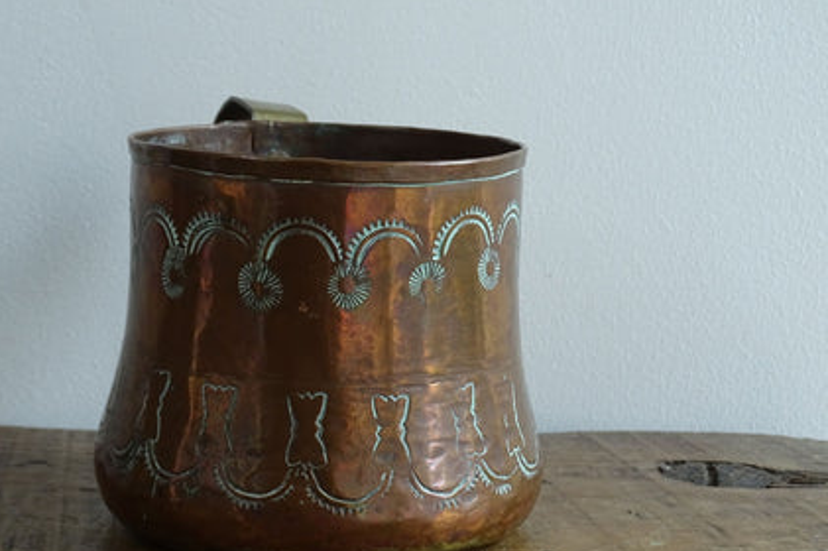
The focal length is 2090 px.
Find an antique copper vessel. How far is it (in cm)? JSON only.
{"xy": [321, 347], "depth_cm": 52.6}
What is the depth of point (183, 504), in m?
0.535
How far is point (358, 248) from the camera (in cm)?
52.3
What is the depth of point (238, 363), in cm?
53.0
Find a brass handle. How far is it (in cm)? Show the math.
Position in the image: (258, 111)
Endpoints: (221, 109), (305, 115)
Span in pixels = √((305 − 221)² + (115 − 109)²) = 84 px
Physical span ≈ 2.5 cm
Depth = focal length × physical span ÷ span in pixels = 2090 × 2.5 ÷ 84 = 62.2 cm
